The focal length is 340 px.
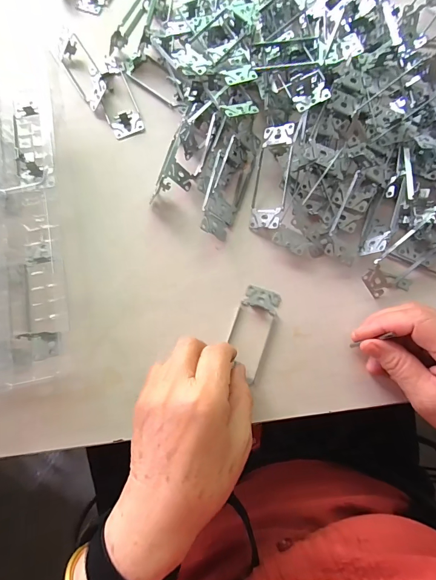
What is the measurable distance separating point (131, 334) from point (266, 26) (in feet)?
1.198

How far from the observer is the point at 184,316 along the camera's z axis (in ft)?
1.088

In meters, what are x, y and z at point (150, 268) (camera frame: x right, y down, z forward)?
(-0.068, -0.021, 0.343)

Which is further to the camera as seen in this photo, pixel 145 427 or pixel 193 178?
pixel 193 178

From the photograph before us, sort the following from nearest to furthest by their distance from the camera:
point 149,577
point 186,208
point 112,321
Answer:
point 149,577
point 112,321
point 186,208

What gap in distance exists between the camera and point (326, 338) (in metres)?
0.325

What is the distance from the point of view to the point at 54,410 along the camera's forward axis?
314 millimetres

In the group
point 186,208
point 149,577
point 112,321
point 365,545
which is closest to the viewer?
point 149,577

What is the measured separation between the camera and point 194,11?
0.381m

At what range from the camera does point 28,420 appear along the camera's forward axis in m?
0.313

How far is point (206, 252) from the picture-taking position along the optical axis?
0.347 m

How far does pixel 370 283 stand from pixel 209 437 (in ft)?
0.693

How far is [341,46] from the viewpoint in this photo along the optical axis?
0.346 m

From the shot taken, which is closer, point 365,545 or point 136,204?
point 365,545

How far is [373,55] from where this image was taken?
34.9 cm

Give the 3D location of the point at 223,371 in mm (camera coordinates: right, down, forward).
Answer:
(4, 61, 251)

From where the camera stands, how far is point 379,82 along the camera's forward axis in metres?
0.349

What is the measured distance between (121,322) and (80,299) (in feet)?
0.141

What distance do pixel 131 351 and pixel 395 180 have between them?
0.999 ft

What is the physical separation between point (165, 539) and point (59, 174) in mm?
336

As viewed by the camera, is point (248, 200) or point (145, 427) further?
point (248, 200)

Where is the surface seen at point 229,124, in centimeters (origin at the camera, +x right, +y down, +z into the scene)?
(1.2, -18.0, 37.0)

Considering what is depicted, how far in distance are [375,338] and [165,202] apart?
0.244 meters
